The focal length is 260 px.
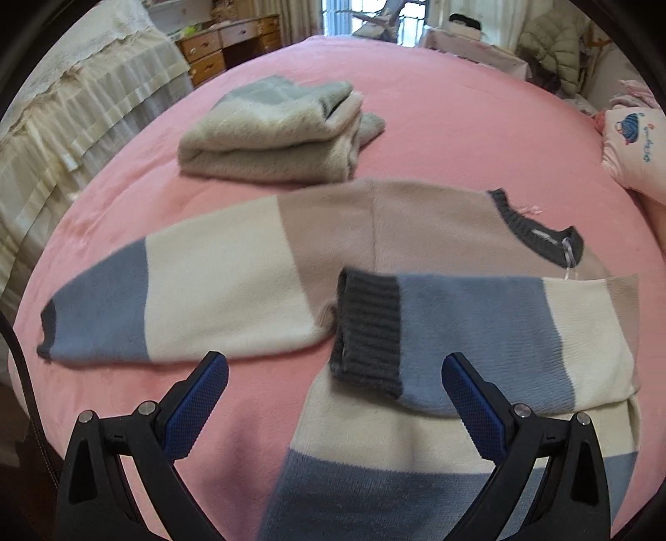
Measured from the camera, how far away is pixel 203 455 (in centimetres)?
13.8

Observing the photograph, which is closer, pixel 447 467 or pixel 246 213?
pixel 447 467

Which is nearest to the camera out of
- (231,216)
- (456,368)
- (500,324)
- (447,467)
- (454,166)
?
(456,368)

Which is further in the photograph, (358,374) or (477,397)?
(358,374)

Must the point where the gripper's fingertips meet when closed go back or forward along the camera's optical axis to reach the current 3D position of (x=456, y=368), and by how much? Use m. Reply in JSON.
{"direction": "back", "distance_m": 0.036}

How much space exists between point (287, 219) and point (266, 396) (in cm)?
15.1

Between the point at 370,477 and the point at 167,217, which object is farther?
the point at 167,217

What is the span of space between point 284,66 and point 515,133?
60.5cm

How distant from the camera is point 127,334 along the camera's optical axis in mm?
165

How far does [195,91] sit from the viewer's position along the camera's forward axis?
44.0cm

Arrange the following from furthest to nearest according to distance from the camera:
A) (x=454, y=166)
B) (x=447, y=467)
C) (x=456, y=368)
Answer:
(x=454, y=166) → (x=447, y=467) → (x=456, y=368)

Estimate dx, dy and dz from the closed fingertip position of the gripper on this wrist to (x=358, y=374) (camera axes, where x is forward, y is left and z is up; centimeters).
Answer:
(1.5, -1.6, -2.1)

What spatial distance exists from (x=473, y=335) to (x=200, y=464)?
22.9 centimetres

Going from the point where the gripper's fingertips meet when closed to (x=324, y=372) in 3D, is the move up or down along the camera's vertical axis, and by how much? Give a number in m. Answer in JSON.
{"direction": "down", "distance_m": 0.026}

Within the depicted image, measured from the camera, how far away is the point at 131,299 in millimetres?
180

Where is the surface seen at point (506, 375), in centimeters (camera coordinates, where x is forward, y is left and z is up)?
(15.3, -13.4, -7.2)

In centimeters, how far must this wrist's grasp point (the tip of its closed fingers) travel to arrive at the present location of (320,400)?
4.9

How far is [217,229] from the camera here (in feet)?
0.715

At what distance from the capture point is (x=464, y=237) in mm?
221

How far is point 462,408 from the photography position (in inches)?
3.35

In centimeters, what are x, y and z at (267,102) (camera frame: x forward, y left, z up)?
(26.0, 8.2, 22.8)

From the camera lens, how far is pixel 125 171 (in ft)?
0.959

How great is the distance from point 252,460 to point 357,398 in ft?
0.290

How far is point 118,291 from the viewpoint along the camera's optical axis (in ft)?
0.601

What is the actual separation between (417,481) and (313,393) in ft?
0.319

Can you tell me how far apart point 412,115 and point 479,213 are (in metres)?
0.246

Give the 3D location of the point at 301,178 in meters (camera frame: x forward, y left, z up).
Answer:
(0.253, 0.032, 0.110)
